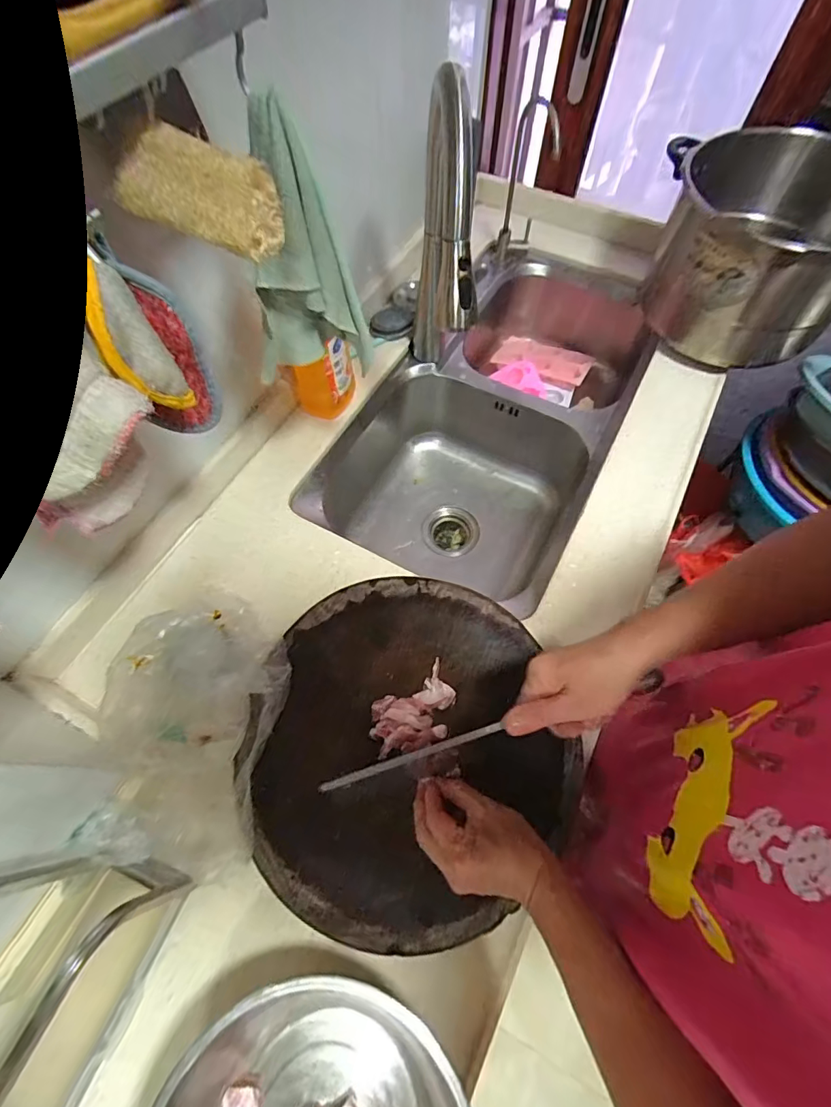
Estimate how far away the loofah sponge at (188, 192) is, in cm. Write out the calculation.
Endpoints: (118, 164), (285, 231)
Real span ≈ 12.5 cm
Apparent span = √((285 - 118)² + (231 - 164)²) = 180 px
Focal length ≈ 460 px
Depth = focal length · real span / apparent span = 460 · 12.5 / 180 = 31.9 cm
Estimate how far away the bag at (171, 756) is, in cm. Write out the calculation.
Endpoints: (219, 596), (160, 861)
Real span ≈ 28.0 cm
Apparent span = √((219 - 160)² + (861 - 596)²) = 271 px
Depth = focal length · real span / apparent span = 460 · 28.0 / 271 = 47.5 cm
